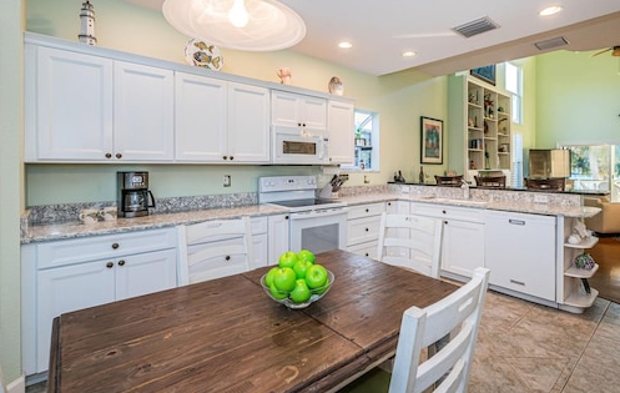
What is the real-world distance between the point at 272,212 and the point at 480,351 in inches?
75.7

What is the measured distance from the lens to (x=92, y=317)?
3.95 ft

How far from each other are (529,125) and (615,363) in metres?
8.16

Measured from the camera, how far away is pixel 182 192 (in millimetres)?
2978

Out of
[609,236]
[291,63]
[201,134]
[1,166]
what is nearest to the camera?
[1,166]

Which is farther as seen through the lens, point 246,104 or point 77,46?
point 246,104

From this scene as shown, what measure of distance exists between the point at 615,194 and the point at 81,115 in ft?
33.8

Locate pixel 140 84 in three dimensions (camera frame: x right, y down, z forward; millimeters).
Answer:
(-1266, -850, 2411)

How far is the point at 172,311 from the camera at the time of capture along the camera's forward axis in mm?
1250

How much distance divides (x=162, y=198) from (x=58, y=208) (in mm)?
709

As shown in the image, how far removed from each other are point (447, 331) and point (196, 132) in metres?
2.46

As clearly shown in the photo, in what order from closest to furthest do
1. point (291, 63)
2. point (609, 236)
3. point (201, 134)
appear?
point (201, 134), point (291, 63), point (609, 236)

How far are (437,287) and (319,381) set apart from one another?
804 millimetres

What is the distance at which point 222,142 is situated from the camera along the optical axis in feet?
9.39

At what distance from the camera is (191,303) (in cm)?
131

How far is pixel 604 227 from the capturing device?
5.59 meters

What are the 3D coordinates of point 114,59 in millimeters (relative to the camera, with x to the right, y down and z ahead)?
(-1388, -985, 2287)

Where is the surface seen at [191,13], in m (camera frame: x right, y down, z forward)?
(-0.49, -0.77, 1.32)

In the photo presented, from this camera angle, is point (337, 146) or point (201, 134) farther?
point (337, 146)

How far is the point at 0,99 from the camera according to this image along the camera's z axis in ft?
5.71

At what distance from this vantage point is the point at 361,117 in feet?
15.4

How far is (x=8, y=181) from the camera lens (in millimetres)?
1799

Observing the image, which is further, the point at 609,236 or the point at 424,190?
the point at 609,236
